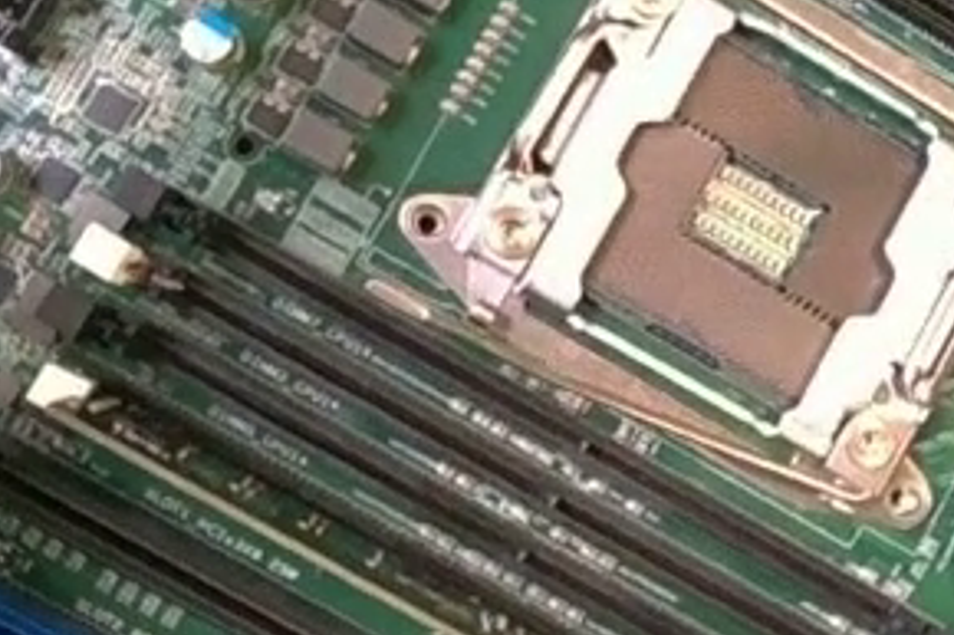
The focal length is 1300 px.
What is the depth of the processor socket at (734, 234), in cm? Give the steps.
Real size ≈ 7.8 cm
Edge pixels: (635, 412), (852, 25)
Apparent size = sqrt((852 - 635)^2 + (412 - 25)^2) = 444 px
Depth = focal length * real size / apparent size = 1300 * 7.8 / 444 = 22.8 cm
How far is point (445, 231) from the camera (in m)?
0.217
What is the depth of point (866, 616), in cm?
21.7
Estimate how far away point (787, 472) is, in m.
0.212
